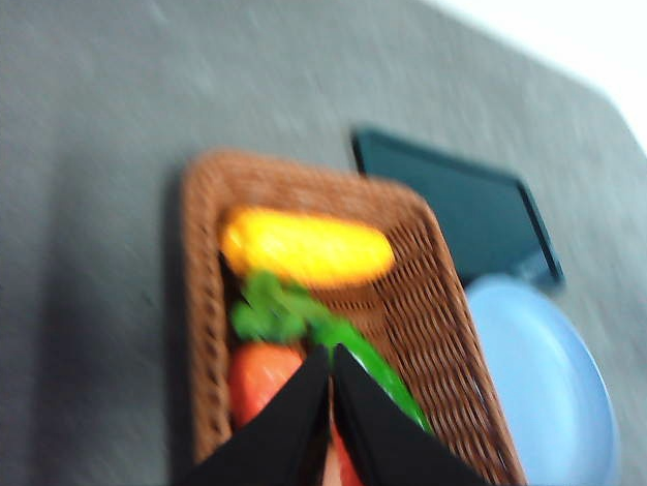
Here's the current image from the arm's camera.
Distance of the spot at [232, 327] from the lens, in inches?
10.5
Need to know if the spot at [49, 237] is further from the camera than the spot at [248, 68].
No
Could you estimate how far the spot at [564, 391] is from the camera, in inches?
17.8
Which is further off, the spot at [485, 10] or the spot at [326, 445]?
spot at [485, 10]
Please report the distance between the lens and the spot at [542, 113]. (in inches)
31.0
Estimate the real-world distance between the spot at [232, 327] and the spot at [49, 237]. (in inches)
4.6
